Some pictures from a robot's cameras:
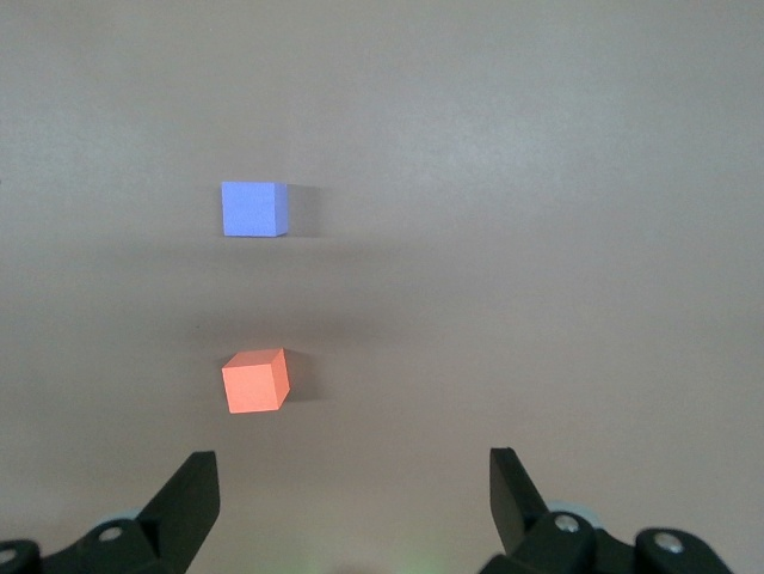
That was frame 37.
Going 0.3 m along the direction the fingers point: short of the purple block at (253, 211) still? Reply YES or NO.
YES.
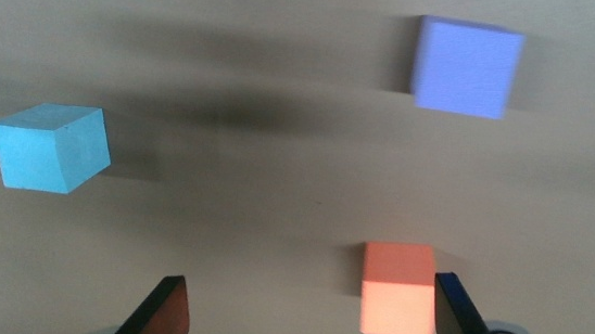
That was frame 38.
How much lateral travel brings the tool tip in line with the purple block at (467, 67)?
Right: 0.098 m.
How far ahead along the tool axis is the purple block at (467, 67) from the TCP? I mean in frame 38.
Approx. 0.129 m.
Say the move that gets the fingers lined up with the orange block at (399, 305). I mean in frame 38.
Right: 0.065 m, then down: 0.116 m.
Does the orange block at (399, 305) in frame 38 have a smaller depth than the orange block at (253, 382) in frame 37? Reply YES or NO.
YES.
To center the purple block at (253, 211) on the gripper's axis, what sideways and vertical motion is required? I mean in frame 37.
Left: 0.132 m, then up: 0.105 m.
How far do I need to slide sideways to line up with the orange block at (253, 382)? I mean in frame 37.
Left: 0.146 m.
